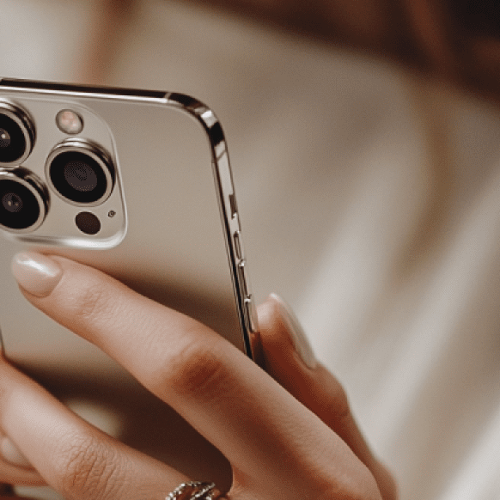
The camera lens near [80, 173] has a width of 2 cm.
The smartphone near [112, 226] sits 32 cm from the camera.
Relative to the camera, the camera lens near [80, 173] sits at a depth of 32 cm.
